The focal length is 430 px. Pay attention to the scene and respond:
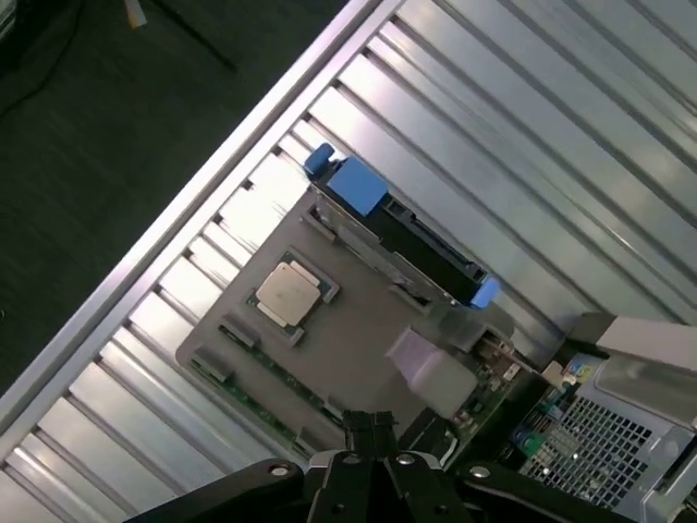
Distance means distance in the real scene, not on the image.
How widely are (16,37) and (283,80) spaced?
1340mm

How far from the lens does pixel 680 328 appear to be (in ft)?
0.860

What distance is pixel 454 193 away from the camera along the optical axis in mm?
382

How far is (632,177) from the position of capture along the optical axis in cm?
38.7

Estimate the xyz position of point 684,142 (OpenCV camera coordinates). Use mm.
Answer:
(308, -114, 388)

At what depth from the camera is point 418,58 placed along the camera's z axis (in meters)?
0.384

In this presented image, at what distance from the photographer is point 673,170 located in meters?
0.387

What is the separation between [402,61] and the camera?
1.258ft

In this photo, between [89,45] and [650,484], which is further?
[89,45]

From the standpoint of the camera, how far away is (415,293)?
1.013 feet

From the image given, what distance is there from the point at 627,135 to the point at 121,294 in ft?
1.569

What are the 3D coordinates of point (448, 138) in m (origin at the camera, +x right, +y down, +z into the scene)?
(0.090, -0.114, 0.383)

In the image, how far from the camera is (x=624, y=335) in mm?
303

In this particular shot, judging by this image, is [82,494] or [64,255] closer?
[82,494]

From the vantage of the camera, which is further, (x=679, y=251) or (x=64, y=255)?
(x=64, y=255)

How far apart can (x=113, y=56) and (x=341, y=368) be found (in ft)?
4.277

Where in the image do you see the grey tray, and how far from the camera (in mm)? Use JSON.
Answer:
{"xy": [359, 320], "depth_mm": 366}

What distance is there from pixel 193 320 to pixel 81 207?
1.059m

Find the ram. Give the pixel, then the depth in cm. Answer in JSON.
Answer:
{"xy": [264, 377], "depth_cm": 36.2}
